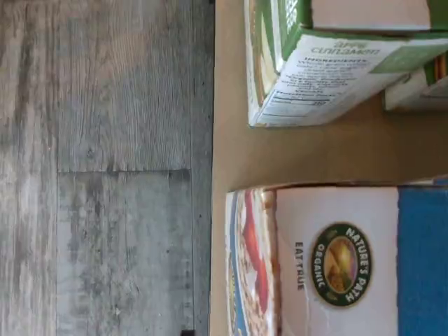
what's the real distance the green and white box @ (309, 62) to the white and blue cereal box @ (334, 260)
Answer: Approximately 8.2 centimetres.
